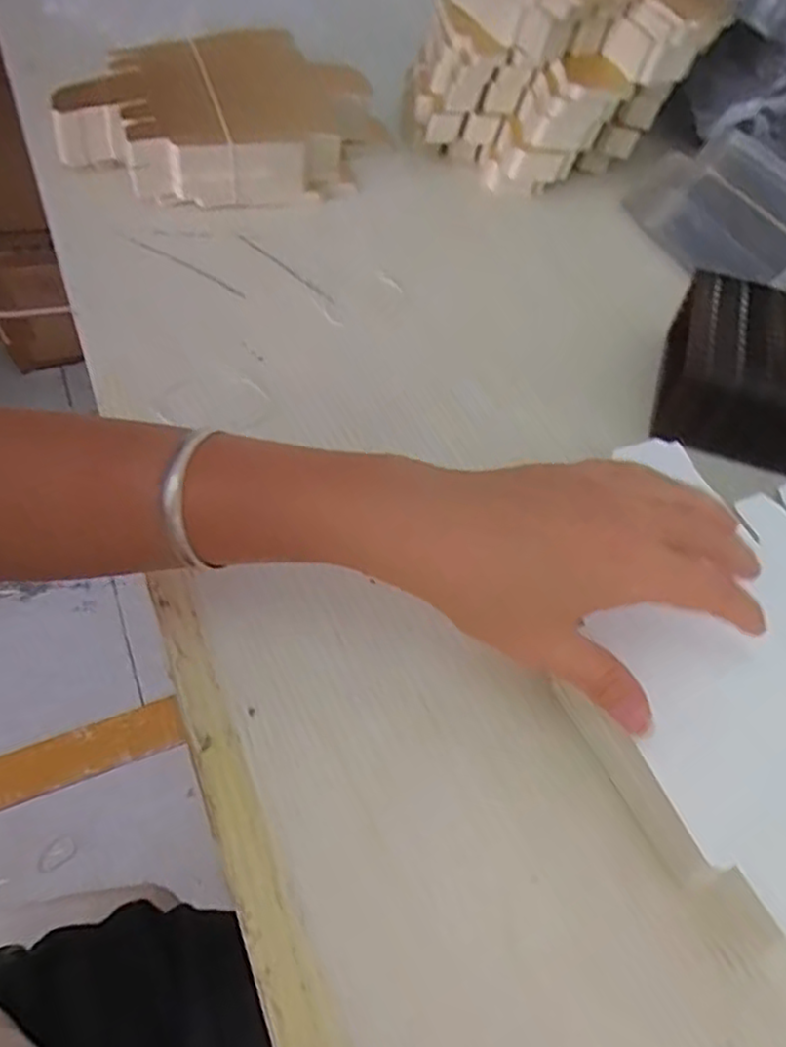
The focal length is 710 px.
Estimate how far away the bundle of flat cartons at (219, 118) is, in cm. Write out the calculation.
Opposite edges: (56, 146), (370, 101)
Real size ≈ 25.2 cm
Apparent size = √((370 - 56)² + (146 - 101)²) = 317 px
Depth = focal length · real size / apparent size = 710 · 25.2 / 317 = 56.4 cm
